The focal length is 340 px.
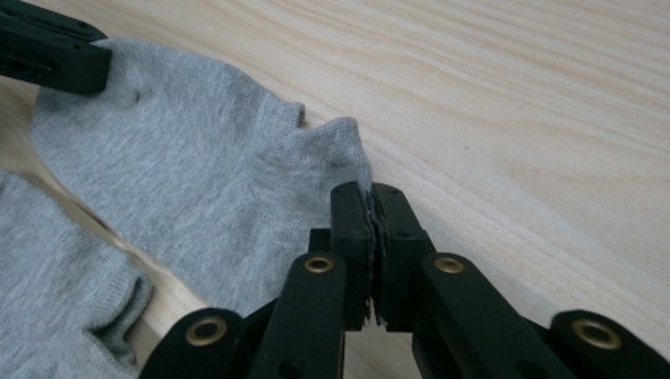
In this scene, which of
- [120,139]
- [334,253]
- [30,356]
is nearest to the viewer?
[334,253]

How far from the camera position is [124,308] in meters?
0.116

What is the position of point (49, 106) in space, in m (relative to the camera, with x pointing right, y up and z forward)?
(-0.132, 0.038, 0.158)

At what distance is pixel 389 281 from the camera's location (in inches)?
2.95

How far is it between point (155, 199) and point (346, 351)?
0.082 metres

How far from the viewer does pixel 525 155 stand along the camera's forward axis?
0.406 ft

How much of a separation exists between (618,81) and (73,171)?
0.223 meters

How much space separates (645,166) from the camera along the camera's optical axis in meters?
0.116

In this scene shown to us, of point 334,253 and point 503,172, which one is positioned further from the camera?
point 503,172

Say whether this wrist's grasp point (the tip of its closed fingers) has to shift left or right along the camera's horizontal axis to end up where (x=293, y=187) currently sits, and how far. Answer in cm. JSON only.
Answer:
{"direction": "left", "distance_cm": 2.2}

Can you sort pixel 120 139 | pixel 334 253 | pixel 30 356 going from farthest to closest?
pixel 120 139, pixel 30 356, pixel 334 253

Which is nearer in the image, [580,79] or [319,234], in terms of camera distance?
[319,234]

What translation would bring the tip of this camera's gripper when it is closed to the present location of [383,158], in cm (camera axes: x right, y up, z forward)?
(1.0, 1.8, 1.9)

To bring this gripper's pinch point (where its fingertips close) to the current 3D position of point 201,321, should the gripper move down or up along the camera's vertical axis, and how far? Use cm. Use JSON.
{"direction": "down", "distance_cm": 1.6}

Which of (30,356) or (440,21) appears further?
(440,21)

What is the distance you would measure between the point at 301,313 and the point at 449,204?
80 mm

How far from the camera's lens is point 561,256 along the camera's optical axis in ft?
0.355

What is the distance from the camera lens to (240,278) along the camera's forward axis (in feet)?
0.318

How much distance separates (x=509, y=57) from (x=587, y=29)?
0.035 m

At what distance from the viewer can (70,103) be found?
0.513 ft

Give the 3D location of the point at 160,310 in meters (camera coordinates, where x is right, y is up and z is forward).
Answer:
(-0.060, -0.042, 0.119)

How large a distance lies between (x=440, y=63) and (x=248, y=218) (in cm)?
10.2

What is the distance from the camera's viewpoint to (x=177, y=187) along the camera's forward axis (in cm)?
12.1

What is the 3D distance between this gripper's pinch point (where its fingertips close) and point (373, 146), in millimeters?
32

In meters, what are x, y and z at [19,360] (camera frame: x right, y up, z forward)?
(-0.105, -0.057, 0.114)

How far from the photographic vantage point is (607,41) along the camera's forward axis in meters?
0.139

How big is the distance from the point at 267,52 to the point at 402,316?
0.135 m
